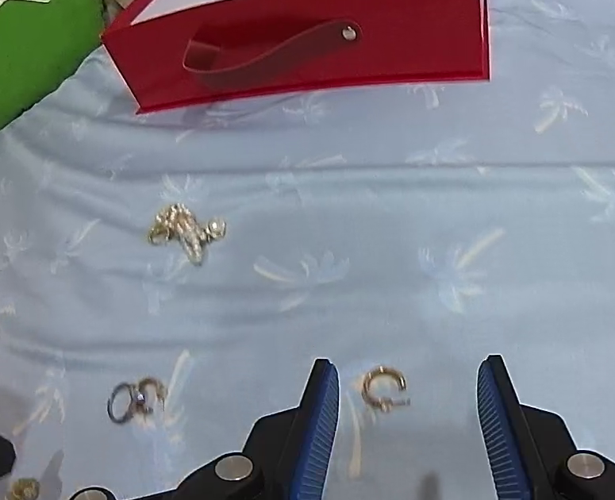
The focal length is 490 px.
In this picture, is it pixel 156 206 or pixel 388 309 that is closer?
pixel 388 309

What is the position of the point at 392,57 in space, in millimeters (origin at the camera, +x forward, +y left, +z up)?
(344, -59, 144)

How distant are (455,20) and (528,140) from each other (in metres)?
0.103

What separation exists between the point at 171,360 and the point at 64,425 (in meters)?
0.074

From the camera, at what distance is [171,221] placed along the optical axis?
0.991ft

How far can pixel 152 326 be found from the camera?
0.255 meters

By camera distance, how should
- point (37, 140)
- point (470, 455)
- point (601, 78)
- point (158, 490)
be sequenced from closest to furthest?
point (470, 455)
point (158, 490)
point (601, 78)
point (37, 140)

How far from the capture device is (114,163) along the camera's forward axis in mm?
390

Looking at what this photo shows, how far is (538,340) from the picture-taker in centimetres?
18.8

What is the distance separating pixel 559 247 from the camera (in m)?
0.216

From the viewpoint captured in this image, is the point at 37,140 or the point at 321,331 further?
the point at 37,140

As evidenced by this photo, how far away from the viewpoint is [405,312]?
217 mm

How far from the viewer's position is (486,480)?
0.157m

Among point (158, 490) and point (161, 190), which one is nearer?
point (158, 490)

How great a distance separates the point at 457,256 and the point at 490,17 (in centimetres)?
28.5

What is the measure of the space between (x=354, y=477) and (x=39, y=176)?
408 mm

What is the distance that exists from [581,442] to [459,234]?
0.394ft

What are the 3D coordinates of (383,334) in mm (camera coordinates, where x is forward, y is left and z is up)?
(212, -33, -37)

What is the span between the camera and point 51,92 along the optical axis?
23.34 inches

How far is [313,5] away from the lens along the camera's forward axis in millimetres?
323

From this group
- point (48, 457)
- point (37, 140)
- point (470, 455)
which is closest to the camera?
point (470, 455)

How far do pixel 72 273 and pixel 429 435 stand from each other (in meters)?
0.251

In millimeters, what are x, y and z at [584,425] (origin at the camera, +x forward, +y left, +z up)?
(157, -103, -68)
